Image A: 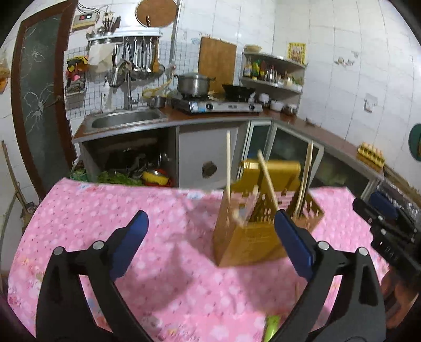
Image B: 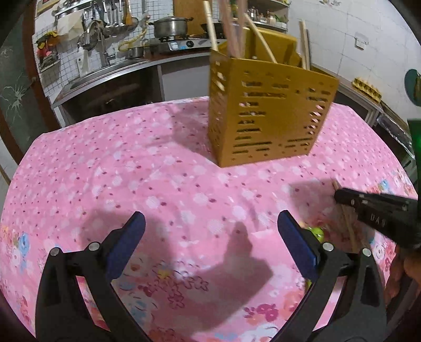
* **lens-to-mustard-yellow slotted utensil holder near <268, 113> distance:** 154 millimetres
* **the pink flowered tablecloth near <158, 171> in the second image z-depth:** 190 millimetres
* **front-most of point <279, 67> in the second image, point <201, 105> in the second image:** point <279, 67> in the second image
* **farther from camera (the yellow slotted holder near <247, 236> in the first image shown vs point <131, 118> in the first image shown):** point <131, 118> in the first image shown
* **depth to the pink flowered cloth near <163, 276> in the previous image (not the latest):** 212 millimetres
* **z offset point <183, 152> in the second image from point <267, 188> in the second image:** 34 millimetres
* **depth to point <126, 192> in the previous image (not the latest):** 360 millimetres
